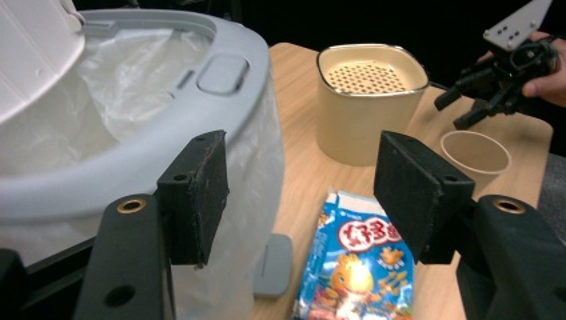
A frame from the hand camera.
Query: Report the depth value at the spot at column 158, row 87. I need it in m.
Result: 0.233 meters
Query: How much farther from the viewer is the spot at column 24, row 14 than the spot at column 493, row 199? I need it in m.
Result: 0.112 meters
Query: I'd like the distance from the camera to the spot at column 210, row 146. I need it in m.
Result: 0.092 meters
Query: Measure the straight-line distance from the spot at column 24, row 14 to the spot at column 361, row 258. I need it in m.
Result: 0.343 meters
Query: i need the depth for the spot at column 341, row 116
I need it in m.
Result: 0.386 meters
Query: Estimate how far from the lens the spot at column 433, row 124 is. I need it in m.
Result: 0.510 meters
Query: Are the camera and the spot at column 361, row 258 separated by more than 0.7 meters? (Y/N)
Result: N
